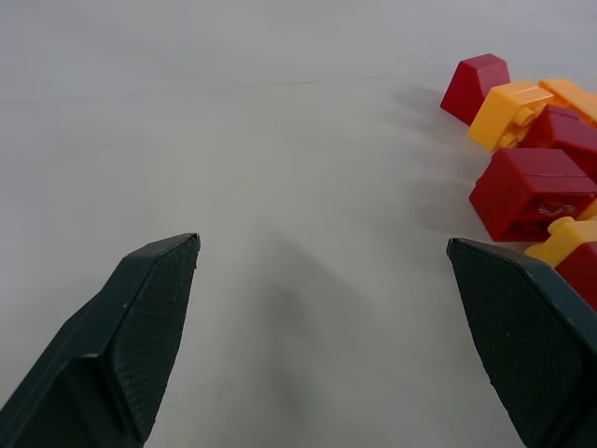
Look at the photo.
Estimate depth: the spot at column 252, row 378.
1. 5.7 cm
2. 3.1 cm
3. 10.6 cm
3
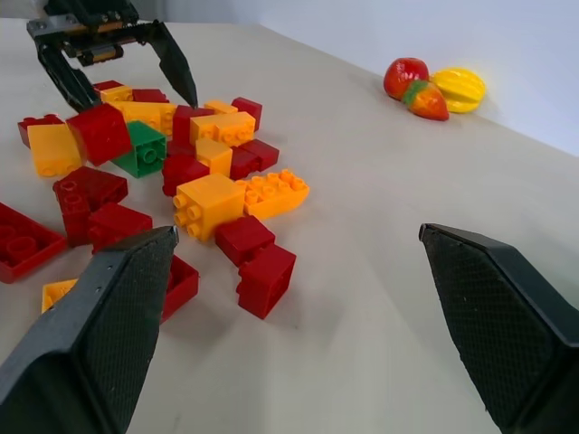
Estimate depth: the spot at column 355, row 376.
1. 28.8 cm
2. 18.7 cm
2
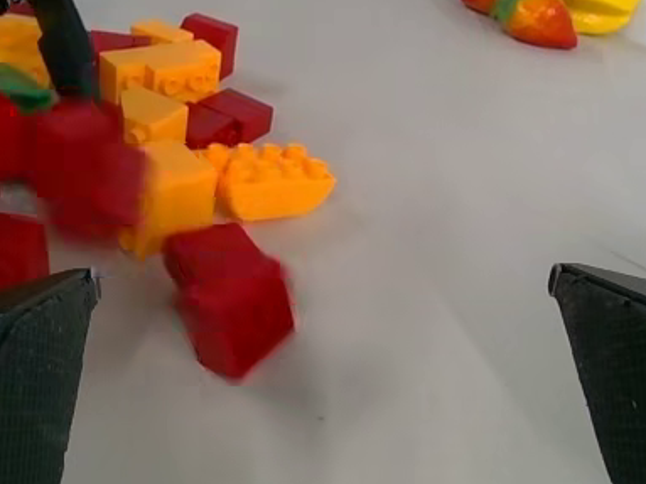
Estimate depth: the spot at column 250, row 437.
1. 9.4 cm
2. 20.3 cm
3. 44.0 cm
2
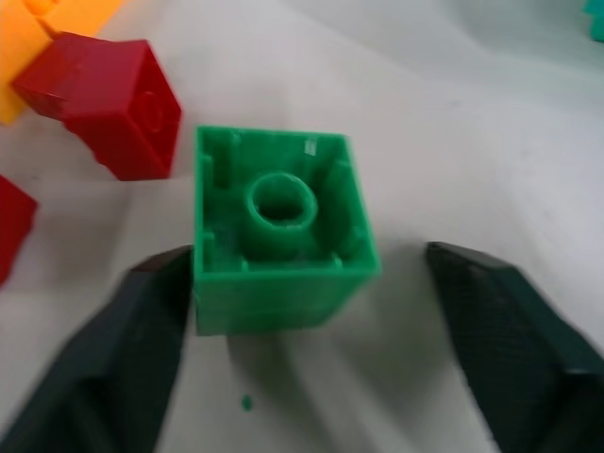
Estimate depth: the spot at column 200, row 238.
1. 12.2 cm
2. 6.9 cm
2
